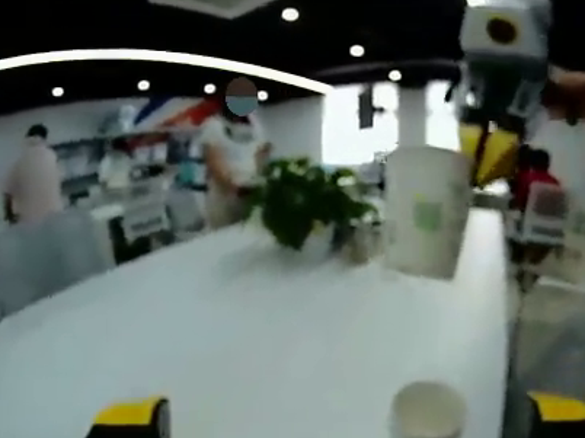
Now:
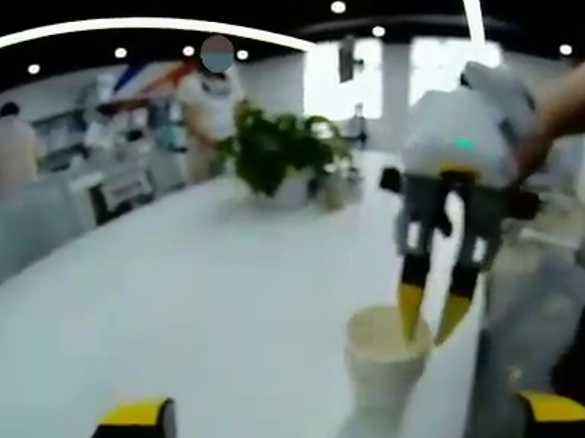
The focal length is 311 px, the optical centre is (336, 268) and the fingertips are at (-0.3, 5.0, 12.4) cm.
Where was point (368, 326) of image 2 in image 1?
[410, 397]
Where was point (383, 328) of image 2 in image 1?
[423, 398]
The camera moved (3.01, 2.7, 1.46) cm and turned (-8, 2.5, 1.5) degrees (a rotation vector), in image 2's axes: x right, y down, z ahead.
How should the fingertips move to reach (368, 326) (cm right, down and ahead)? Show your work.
In image 1: (410, 397)
Lens distortion: too large to triangulate
Depth ≈ 27.3 cm
Right of the camera = (x - centre x) × depth / focal length = (368 - 336) × 27.3 / 311 = 2.8 cm
Down from the camera = (y - centre y) × depth / focal length = (326 - 268) × 27.3 / 311 = 5.1 cm
Offset = (right, down, depth) - fingertips = (2.8, 5.1, 27.3) - (-0.3, 5.0, 12.4) = (3.1, 0.1, 14.9) cm
Between the fingers? no
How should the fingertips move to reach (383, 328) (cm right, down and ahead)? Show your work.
In image 1: (423, 398)
Lens distortion: too large to triangulate
Depth ≈ 27.5 cm
Right of the camera = (x - centre x) × depth / focal length = (383 - 336) × 27.5 / 311 = 4.2 cm
Down from the camera = (y - centre y) × depth / focal length = (328 - 268) × 27.5 / 311 = 5.3 cm
Offset = (right, down, depth) - fingertips = (4.2, 5.3, 27.5) - (-0.3, 5.0, 12.4) = (4.5, 0.3, 15.1) cm
Between the fingers? no
